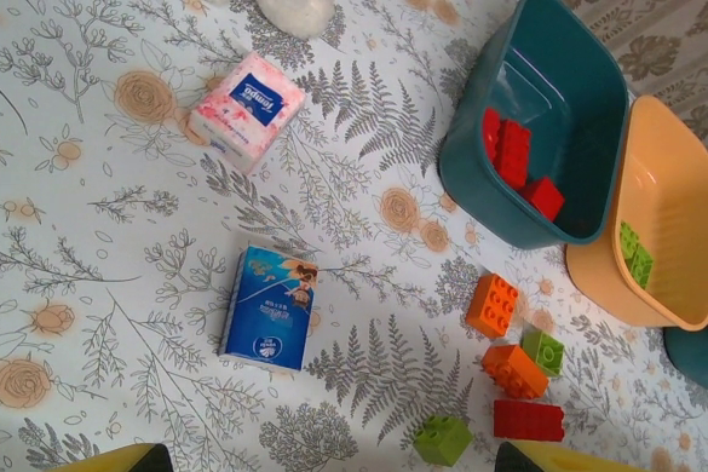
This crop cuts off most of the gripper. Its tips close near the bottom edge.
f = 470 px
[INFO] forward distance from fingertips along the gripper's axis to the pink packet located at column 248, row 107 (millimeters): 280
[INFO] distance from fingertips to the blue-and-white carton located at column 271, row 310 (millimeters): 217
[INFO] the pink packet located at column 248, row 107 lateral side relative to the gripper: left
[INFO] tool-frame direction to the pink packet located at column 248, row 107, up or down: up
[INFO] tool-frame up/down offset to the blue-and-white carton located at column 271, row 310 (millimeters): 73 down
